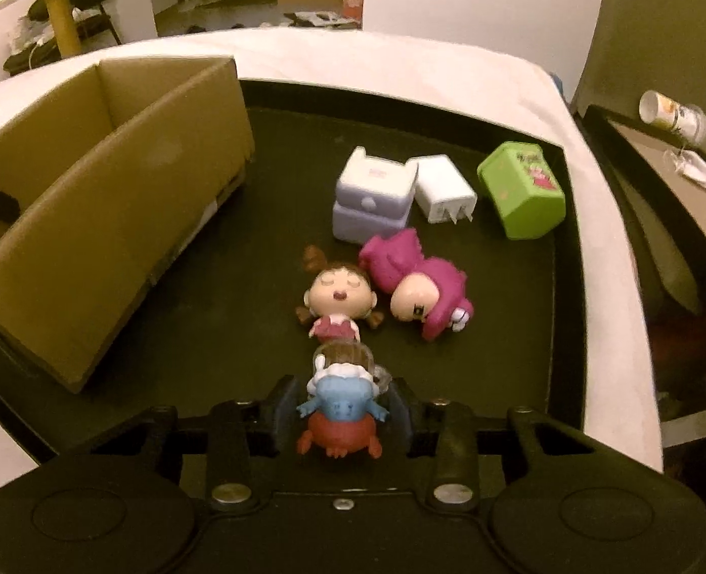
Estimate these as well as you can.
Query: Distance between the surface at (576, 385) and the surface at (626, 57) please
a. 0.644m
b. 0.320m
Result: a.
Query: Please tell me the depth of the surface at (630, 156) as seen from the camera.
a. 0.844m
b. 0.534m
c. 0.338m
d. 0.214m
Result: c.
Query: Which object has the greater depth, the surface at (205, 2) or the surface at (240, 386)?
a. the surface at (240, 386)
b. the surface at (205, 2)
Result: b.
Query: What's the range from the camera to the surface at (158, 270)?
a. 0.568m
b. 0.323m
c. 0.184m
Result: c.
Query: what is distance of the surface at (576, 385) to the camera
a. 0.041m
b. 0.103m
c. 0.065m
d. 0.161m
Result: d.
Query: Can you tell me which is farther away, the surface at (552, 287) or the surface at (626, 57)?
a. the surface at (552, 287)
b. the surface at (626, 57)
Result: b.
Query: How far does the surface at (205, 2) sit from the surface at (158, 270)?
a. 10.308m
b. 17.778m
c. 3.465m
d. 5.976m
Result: c.
